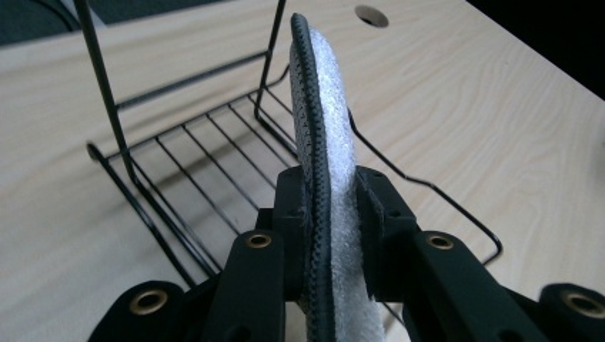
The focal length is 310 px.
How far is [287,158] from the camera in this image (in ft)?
0.790

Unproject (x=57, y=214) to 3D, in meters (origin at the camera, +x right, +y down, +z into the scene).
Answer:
(-0.138, 0.024, 0.173)

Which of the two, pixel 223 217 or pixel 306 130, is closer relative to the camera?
pixel 306 130

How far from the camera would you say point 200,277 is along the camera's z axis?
17.7 centimetres

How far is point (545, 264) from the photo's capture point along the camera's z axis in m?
0.264

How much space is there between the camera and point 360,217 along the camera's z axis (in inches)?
3.67

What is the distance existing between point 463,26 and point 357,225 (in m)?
0.502

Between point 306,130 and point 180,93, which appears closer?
point 306,130

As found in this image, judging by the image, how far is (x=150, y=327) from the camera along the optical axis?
51 millimetres

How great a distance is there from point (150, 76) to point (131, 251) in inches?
5.56

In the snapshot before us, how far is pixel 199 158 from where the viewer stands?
218 millimetres

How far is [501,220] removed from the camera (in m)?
0.276

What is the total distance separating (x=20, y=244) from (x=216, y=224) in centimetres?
9.9

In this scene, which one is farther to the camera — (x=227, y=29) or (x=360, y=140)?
(x=227, y=29)

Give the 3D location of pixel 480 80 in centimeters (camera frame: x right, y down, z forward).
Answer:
(23.0, -11.8, 40.0)

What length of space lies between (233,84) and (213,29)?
0.073 meters

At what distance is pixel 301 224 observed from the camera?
78 millimetres

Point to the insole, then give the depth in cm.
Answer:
(324, 143), 9.6 cm
